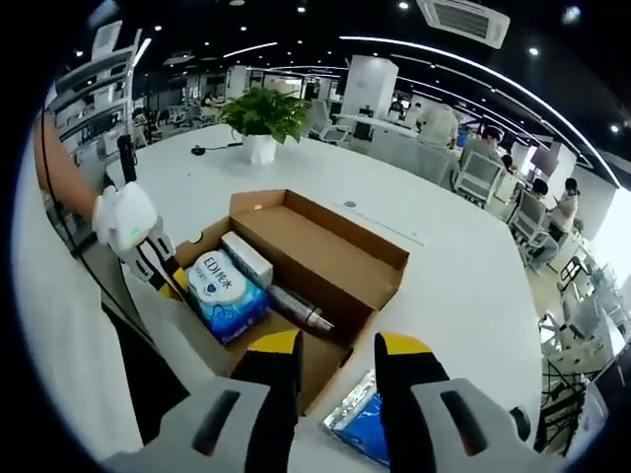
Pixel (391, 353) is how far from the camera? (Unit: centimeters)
Roughly 8.2 cm
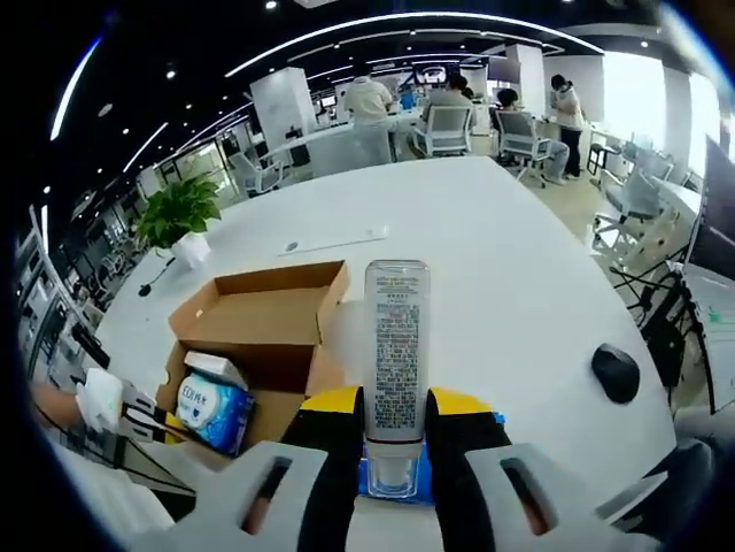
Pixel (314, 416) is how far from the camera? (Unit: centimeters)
Roughly 8.0 cm
